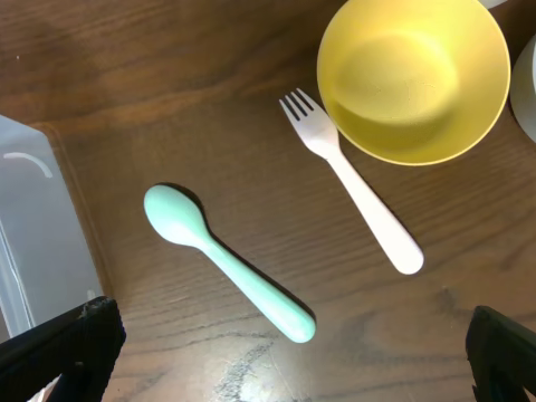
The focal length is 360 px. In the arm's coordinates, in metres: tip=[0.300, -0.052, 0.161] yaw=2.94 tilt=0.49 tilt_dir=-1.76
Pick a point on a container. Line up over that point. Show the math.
Container: at (16, 273)
Spot straight below the gripper: (292, 261)
Offset right in the image ≈ -0.135 m
Offset up in the image ≈ 0.003 m
Image right, in the arm's axes = (cos(yaw), sin(yaw)) = (cos(2.94), sin(2.94)) = (-0.980, 0.200)
Image up, in the arm's axes = (-sin(yaw), cos(yaw)) = (-0.200, -0.980)
Move = offset right · image right + offset up · image up = -0.135 · (-0.980, 0.200) + 0.003 · (-0.200, -0.980) = (0.132, -0.030) m
New position = tip + move = (0.300, -0.052) + (0.132, -0.030) = (0.432, -0.082) m
Distance to move = √(0.132² + (-0.030)²) = 0.135 m
Already lined up (within 0.02 m)? 0.135 ≥ 0.02, so no
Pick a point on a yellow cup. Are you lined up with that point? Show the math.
Yellow cup: at (415, 65)
Spot straight below the gripper: (292, 261)
Offset right in the image ≈ 0.091 m
Offset up in the image ≈ 0.145 m
Image right, in the arm's axes = (cos(yaw), sin(yaw)) = (cos(2.94), sin(2.94)) = (-0.980, 0.200)
Image up, in the arm's axes = (-sin(yaw), cos(yaw)) = (-0.200, -0.980)
Move = offset right · image right + offset up · image up = 0.091 · (-0.980, 0.200) + 0.145 · (-0.200, -0.980) = (-0.118, -0.124) m
New position = tip + move = (0.300, -0.052) + (-0.118, -0.124) = (0.182, -0.176) m
Distance to move = √((-0.118)² + (-0.124)²) = 0.171 m
Lined up (within 0.02 m)? 0.171 ≥ 0.02, so no
